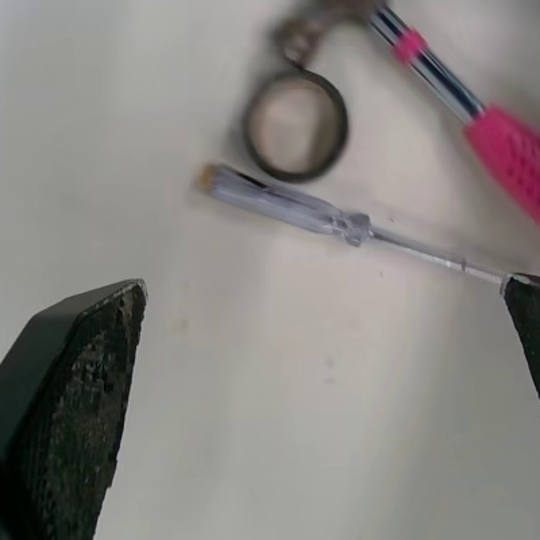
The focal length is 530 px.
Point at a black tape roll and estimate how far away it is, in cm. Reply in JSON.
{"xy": [324, 145], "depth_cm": 19.7}
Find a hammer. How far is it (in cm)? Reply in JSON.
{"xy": [523, 162], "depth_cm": 17.5}
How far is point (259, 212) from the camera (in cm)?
20.5
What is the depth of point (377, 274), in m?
0.197
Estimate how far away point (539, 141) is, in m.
0.173
